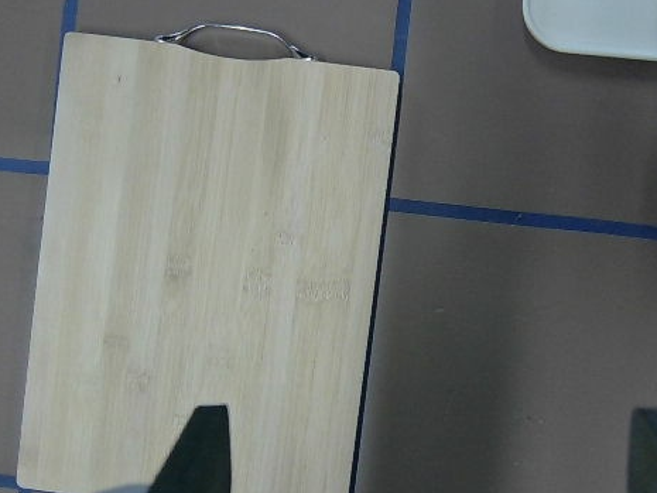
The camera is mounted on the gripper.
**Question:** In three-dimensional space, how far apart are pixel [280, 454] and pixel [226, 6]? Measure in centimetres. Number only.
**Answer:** 32.8

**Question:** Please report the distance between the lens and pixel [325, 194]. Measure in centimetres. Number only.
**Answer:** 46.7

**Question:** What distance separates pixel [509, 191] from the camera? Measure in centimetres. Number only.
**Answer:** 47.0

